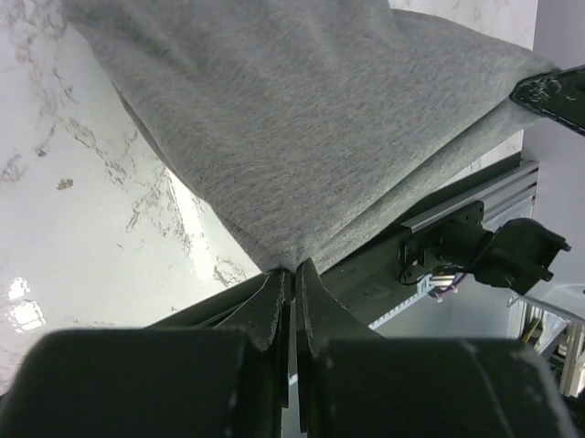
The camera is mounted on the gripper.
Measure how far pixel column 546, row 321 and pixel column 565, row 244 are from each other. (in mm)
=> 679 mm
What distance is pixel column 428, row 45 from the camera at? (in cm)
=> 24 cm
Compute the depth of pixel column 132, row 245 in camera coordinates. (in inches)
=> 12 in
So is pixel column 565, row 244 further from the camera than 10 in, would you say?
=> Yes
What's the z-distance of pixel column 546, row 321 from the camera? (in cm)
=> 95 cm
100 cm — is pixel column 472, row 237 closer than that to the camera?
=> Yes
